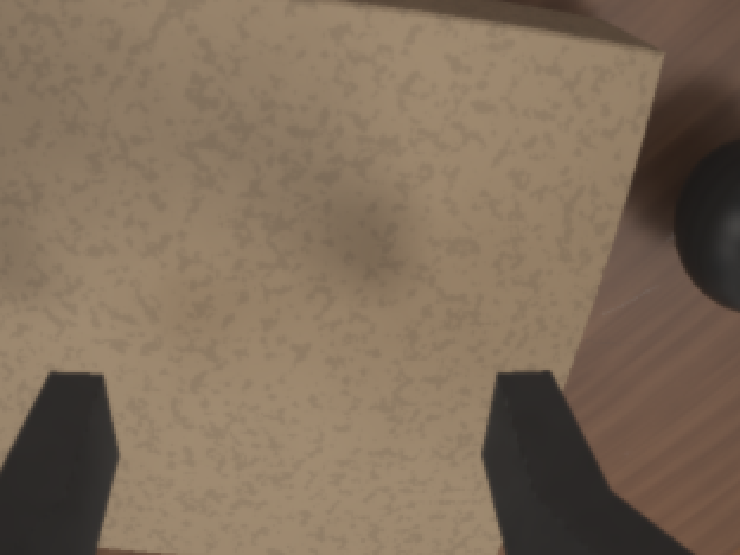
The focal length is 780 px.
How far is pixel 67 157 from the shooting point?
0.13 meters

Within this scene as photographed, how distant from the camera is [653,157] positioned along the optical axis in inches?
7.30

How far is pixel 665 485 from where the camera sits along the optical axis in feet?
0.82

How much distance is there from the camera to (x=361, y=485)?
0.18 m

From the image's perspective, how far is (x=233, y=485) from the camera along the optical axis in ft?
0.58

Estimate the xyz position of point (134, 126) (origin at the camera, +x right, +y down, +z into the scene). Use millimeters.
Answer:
(-42, -26, 131)

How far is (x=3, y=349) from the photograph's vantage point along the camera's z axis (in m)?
0.15

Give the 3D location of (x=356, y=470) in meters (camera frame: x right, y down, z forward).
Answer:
(-0.003, 0.045, 0.179)

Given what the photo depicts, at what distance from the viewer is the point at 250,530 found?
185 millimetres

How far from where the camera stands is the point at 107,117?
0.13 m
